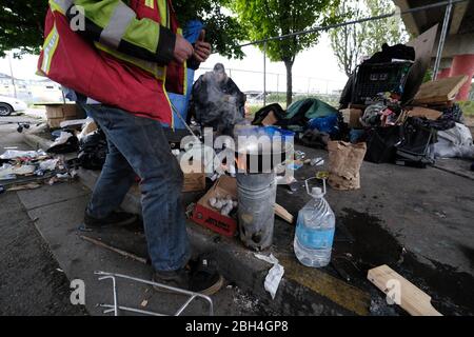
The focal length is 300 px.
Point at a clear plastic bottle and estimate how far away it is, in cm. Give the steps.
Location: (315, 231)
Endpoints: (312, 266), (318, 187)
Size in pixels = √((318 − 312)² + (266 − 187)²) = 79 px
Physical size ≈ 30.3 cm
Distance from the camera = focal length × physical size / size in pixels = 300 × 30.3 / 79 = 115.1 cm
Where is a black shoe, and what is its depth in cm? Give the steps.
Location: (193, 279)
Endpoints: (153, 280), (221, 276)
Size in pixels = √((221 − 153)² + (280 − 276)²) = 68 px
Physical size ≈ 26.1 cm
Distance from the camera = focal length × physical size / size in pixels = 300 × 26.1 / 68 = 115.1 cm
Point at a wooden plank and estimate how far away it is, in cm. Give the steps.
Location: (406, 292)
Endpoints: (370, 270), (441, 315)
Size in pixels = √((441 − 370)² + (315 − 270)²) = 84 px
Physical size ≈ 28.2 cm
Distance from the camera = focal length × physical size / size in pixels = 300 × 28.2 / 84 = 100.7 cm
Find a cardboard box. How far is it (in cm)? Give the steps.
Location: (214, 214)
Endpoints: (212, 230), (223, 176)
Size in pixels = √((223 − 212)² + (230 − 176)²) = 55 px
Physical size ≈ 24.9 cm
Distance from the camera = focal length × physical size / size in pixels = 300 × 24.9 / 55 = 135.8 cm
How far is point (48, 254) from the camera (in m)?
1.343
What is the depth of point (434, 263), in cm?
114.1
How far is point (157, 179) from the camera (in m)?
1.045
